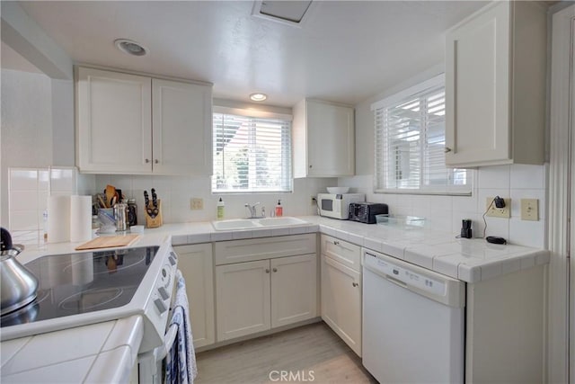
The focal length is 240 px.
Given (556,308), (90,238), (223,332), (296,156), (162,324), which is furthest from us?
(296,156)

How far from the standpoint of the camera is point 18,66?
4.80ft

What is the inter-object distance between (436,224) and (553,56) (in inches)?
43.8

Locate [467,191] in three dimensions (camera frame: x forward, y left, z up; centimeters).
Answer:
(159, -119, 1)

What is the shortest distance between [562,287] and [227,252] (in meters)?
1.89

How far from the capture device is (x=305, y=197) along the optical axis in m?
2.69

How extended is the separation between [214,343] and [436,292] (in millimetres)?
1546

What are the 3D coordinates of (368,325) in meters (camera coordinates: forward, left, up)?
(1.49, -0.51, -0.83)

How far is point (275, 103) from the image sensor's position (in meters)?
2.50

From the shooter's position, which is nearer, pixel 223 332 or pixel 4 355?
pixel 4 355

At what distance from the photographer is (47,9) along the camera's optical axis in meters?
1.15

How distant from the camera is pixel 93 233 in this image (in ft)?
5.19

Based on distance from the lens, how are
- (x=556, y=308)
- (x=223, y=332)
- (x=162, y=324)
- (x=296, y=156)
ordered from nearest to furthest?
(x=162, y=324), (x=556, y=308), (x=223, y=332), (x=296, y=156)

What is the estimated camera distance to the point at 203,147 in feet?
6.58

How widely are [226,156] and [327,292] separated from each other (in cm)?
158

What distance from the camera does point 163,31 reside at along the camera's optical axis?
1317 mm

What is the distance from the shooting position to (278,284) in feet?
6.32

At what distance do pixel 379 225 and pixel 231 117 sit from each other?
174 centimetres

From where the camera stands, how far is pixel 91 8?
115 cm

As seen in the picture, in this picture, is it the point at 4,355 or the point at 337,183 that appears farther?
the point at 337,183

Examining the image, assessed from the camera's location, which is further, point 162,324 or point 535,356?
point 535,356

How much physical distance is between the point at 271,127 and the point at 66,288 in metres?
2.13

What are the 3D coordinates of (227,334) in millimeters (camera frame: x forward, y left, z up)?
(1796, 449, -1066)
